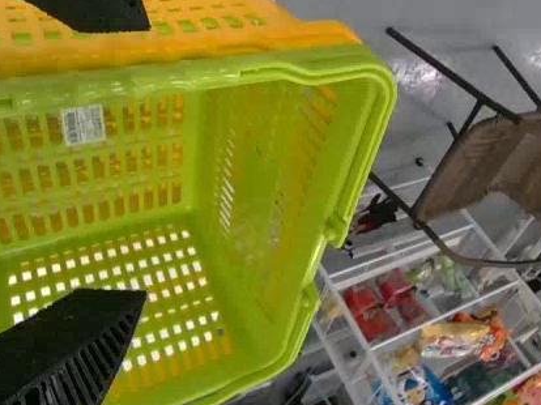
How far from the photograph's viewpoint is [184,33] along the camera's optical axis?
0.712 feet

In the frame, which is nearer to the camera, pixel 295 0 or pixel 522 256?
pixel 295 0

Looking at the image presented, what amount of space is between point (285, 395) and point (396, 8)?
2979 mm

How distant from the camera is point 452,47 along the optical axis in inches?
67.36

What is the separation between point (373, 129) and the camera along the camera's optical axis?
272 mm

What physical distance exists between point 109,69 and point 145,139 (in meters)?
0.28

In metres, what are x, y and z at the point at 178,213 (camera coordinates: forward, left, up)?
(0.547, 0.094, -0.010)

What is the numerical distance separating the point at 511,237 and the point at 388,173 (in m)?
1.64

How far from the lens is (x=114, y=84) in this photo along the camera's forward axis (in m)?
0.19

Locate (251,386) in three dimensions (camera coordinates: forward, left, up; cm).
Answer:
(48.2, 1.6, -16.5)

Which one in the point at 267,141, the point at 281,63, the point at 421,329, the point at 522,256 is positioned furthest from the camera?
the point at 522,256

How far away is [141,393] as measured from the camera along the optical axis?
1.499ft

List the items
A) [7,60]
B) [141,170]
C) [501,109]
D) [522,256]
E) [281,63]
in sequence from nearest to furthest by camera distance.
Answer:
[7,60] < [281,63] < [141,170] < [501,109] < [522,256]

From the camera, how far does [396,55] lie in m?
1.63

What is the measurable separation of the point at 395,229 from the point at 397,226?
0.074 ft

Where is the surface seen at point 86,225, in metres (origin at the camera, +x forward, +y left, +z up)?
(0.512, 0.173, -0.021)

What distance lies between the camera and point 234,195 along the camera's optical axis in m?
0.45

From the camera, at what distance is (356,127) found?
276 mm

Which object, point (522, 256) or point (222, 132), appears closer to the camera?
point (222, 132)

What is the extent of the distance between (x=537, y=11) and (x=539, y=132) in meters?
0.77

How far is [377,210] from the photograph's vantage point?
2027 millimetres

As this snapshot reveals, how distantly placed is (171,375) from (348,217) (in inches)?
9.63
